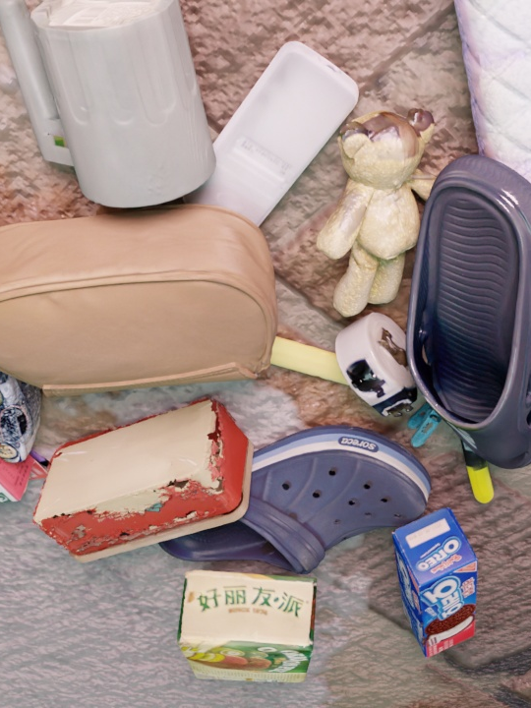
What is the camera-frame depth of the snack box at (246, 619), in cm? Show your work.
Opposite edges: (179, 625), (313, 625)
True size parallel to the image plane ≈ 12.6 cm
Size in pixels = 313 - 179 = 134 px
Focal length ≈ 900 px
Depth = focal length · true size / size in pixels = 900 · 12.6 / 134 = 84.6 cm
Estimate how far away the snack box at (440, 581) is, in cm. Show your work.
Opposite edges: (419, 518), (459, 643)
True size parallel to the image plane ≈ 11.9 cm
Size in pixels = √((459 - 419)² + (643 - 518)²) = 131 px
Depth = focal length · true size / size in pixels = 900 · 11.9 / 131 = 81.8 cm
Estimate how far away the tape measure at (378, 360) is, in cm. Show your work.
Opposite edges: (379, 313), (379, 414)
True size parallel to the image plane ≈ 7.4 cm
Size in pixels = 414 - 313 = 101 px
Depth = focal length · true size / size in pixels = 900 · 7.4 / 101 = 65.9 cm
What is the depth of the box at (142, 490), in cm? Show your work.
Opposite edges: (34, 521), (252, 450)
True size parallel to the image plane ≈ 18.7 cm
Size in pixels = √((252 - 34)² + (521 - 450)²) = 229 px
Depth = focal length · true size / size in pixels = 900 · 18.7 / 229 = 73.5 cm
